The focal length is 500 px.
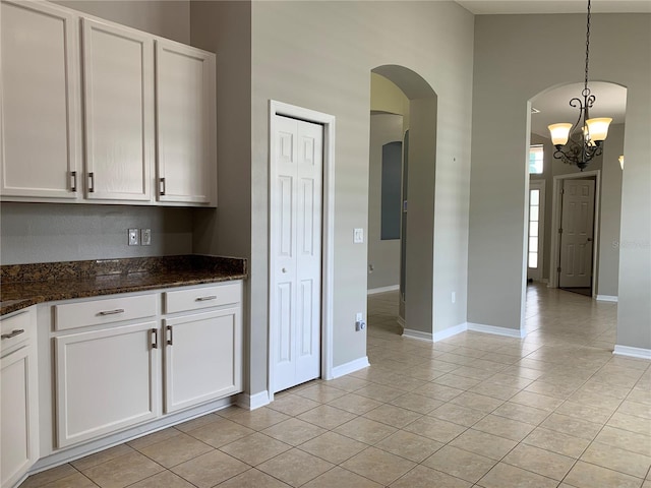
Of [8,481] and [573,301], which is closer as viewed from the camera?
[8,481]

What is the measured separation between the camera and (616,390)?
388cm

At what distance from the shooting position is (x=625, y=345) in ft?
16.0

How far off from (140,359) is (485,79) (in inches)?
186

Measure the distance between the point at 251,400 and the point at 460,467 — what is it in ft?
4.68

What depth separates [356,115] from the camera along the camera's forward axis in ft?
13.7

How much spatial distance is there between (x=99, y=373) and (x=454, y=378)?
2.71 meters

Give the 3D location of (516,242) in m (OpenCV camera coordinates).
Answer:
(2.10, -0.02, 5.51)

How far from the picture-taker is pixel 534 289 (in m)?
9.36

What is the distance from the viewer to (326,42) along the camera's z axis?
3.79 meters

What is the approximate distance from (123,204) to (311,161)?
1.39 m

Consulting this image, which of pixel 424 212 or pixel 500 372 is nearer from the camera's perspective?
pixel 500 372

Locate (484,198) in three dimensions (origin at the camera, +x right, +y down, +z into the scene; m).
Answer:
(1.82, -0.52, 5.71)

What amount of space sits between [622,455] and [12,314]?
3.23 meters

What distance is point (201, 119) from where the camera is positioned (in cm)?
346

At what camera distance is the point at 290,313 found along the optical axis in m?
3.69

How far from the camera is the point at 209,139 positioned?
3.51m

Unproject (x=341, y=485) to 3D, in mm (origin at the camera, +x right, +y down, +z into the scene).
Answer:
(77, 1187, 2459)

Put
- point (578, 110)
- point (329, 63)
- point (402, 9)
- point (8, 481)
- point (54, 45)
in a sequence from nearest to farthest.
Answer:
point (8, 481) < point (54, 45) < point (329, 63) < point (402, 9) < point (578, 110)

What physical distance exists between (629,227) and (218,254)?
12.8 ft

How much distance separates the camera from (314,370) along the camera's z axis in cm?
395

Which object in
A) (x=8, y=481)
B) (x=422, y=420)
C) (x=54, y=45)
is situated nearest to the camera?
(x=8, y=481)

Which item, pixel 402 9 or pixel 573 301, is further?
pixel 573 301
